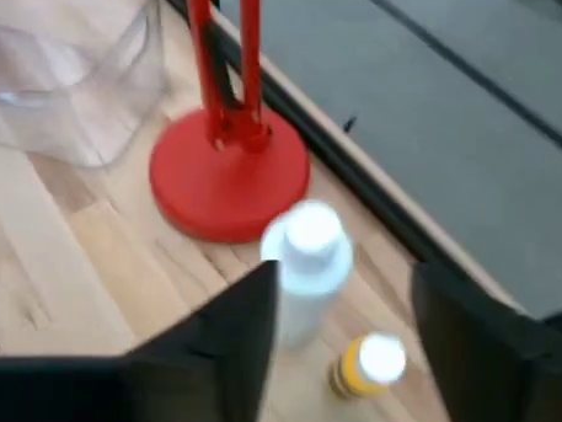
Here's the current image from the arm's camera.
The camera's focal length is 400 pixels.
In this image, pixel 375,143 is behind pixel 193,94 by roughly 109.5 cm.
